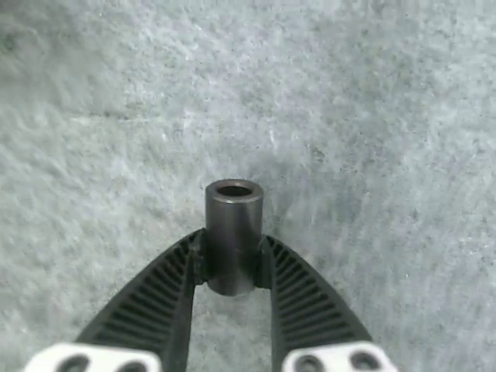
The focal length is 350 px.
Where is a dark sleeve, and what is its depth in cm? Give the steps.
Pixel: (233, 233)
Edges: (234, 179), (234, 295)
Size in pixels = 295 - 179 = 116 px
Actual size ≈ 4.1 cm
Depth = focal length · actual size / size in pixels = 350 · 4.1 / 116 = 12.4 cm
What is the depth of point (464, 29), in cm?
18.1
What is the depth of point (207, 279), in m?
0.122
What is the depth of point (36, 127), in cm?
14.5
